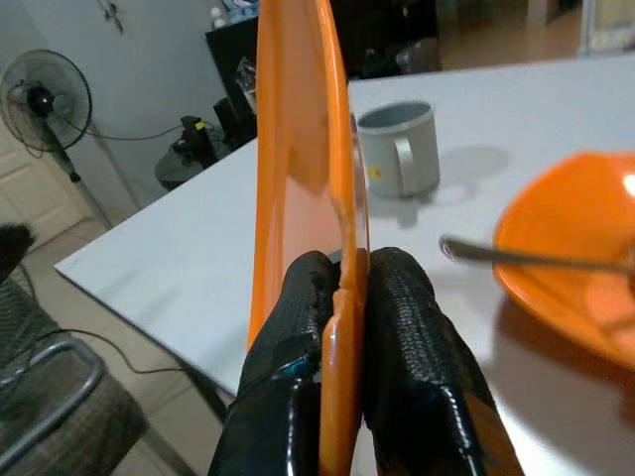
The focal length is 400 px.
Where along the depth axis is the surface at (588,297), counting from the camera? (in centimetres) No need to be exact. About 24 cm.
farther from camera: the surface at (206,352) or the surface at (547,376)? The surface at (206,352).
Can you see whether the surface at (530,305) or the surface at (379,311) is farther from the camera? The surface at (530,305).
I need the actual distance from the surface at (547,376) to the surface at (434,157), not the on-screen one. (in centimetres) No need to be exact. About 24 cm.
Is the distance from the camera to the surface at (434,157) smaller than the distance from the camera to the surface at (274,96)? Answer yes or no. No.
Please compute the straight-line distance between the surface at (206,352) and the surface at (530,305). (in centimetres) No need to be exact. About 23 cm.
